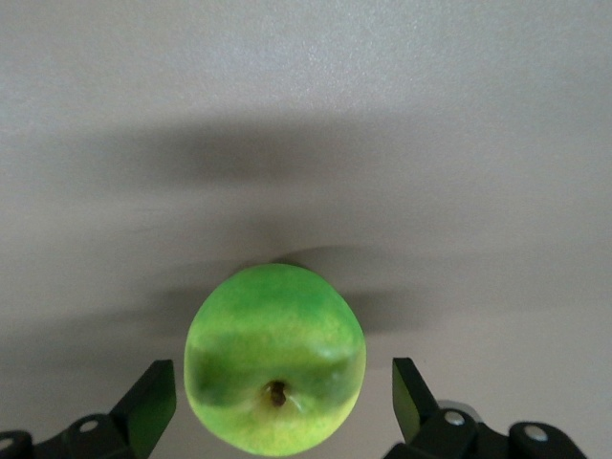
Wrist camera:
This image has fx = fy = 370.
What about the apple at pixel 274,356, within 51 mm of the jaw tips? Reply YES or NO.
YES
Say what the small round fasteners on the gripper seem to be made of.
Metal
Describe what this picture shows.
A green apple sits on a plain grey surface between the two black fingers of a gripper.
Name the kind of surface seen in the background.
A plain, smooth grey surface
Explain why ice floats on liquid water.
Ice floats because it is less dense than liquid water.
